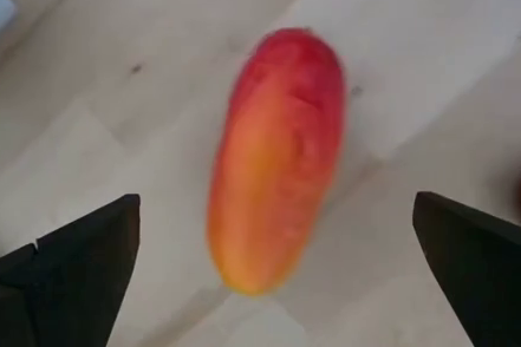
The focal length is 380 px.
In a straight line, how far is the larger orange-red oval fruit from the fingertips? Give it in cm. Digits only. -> 4.2
